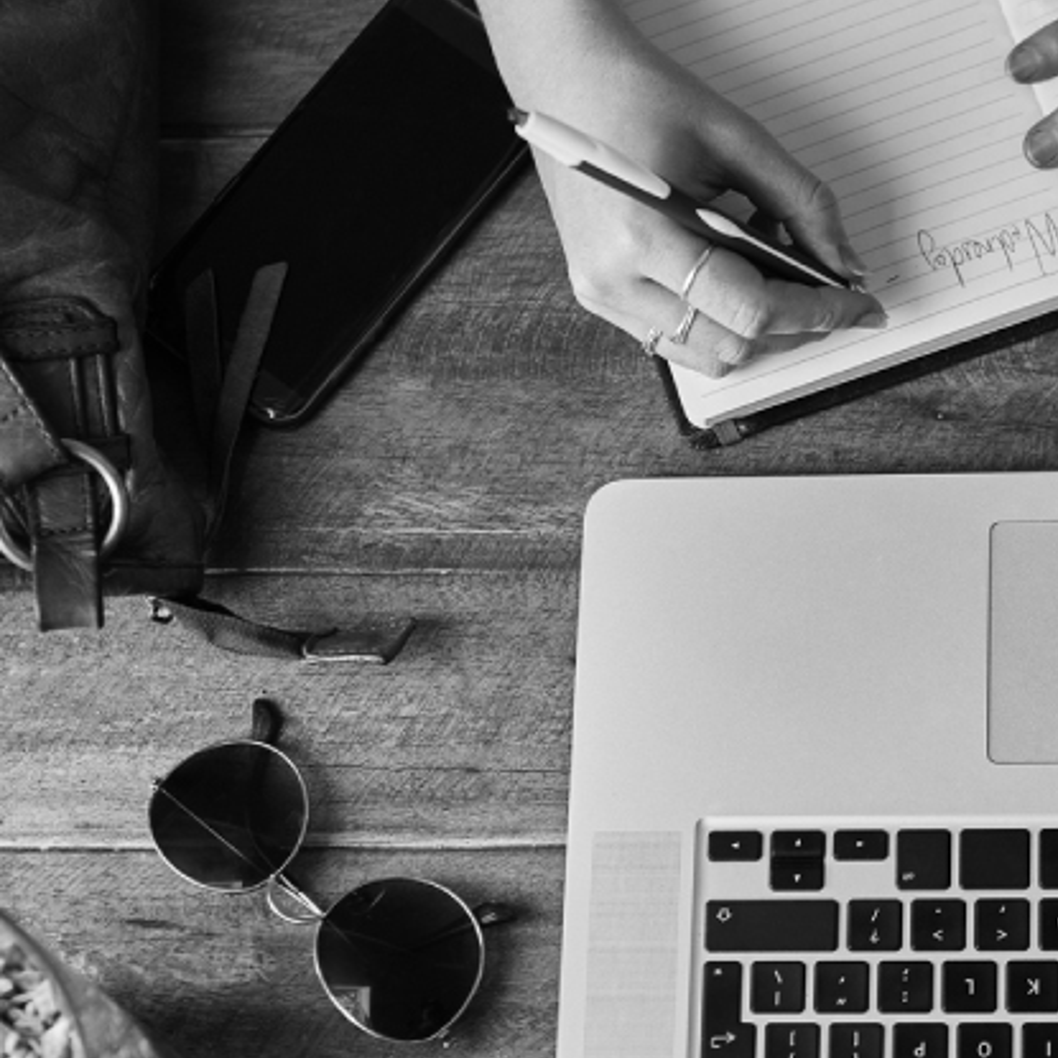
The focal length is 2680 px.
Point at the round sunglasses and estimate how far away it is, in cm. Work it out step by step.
Location: (363, 931)
Opposite edges: (177, 766), (462, 1010)
Apparent size = sqrt((462 - 177)^2 + (1010 - 766)^2) = 375 px
True size ≈ 11.8 cm
Distance = focal length * true size / apparent size = 2680 * 11.8 / 375 = 84.3 cm
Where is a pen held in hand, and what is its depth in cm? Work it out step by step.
Location: (671, 202)
Opposite edges: (511, 115), (860, 289)
Apparent size = sqrt((860 - 511)^2 + (289 - 115)^2) = 390 px
True size ≈ 11.4 cm
Distance = focal length * true size / apparent size = 2680 * 11.4 / 390 = 78.3 cm
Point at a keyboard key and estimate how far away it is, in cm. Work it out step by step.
Location: (771, 926)
Opposite edges: (704, 929), (837, 924)
Apparent size = sqrt((837 - 704)^2 + (929 - 924)^2) = 133 px
True size ≈ 4.0 cm
Distance = focal length * true size / apparent size = 2680 * 4.0 / 133 = 80.6 cm
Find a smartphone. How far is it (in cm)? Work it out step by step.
Location: (355, 197)
Opposite edges: (253, 411), (478, 19)
Apparent size = sqrt((478 - 253)^2 + (411 - 19)^2) = 452 px
True size ≈ 14.9 cm
Distance = focal length * true size / apparent size = 2680 * 14.9 / 452 = 88.3 cm
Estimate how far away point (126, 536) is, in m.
0.840
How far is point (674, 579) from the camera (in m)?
0.846
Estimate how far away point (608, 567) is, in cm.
85.2
